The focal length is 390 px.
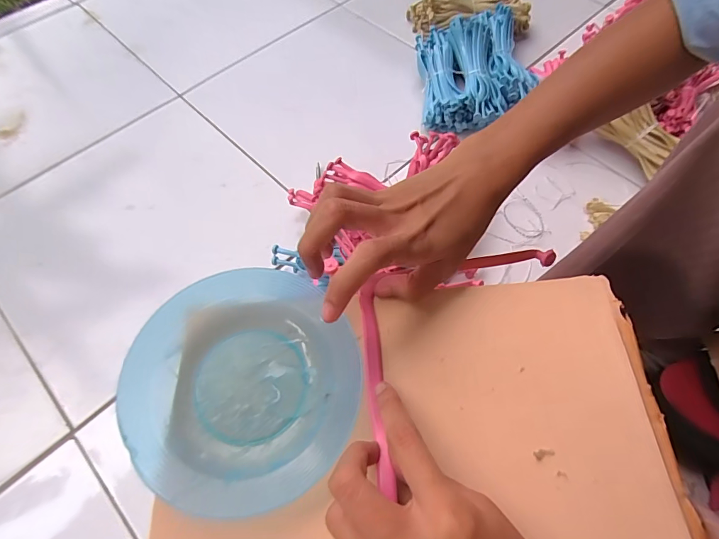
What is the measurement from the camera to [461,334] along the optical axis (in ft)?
0.83

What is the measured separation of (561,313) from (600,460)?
0.09 meters

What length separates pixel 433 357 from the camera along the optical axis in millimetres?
246

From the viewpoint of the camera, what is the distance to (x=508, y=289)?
0.26 m

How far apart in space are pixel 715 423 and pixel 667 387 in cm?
4.8

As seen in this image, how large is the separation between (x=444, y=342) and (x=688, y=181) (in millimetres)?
183

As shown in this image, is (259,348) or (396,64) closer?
(259,348)

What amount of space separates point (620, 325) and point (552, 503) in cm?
11.5

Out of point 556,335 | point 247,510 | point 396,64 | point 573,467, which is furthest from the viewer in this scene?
point 396,64

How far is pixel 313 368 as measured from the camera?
0.24m

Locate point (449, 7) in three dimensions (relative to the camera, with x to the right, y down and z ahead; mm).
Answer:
(167, -483, 728)

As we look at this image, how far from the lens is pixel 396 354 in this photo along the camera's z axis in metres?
0.25

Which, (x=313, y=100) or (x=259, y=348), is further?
(x=313, y=100)

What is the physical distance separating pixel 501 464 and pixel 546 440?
31 mm

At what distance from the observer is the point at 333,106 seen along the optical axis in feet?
3.27

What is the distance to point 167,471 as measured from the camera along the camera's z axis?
0.661 ft

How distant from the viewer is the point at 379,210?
22.8 cm

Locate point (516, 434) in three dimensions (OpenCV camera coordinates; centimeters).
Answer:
(9.0, 9.5, 22.7)

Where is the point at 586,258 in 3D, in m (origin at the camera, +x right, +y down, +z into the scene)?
(0.184, -0.009, 0.321)

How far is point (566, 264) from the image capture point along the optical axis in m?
0.34

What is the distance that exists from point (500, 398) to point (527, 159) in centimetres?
15.2

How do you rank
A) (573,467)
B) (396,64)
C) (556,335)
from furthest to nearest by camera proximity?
(396,64) > (556,335) > (573,467)
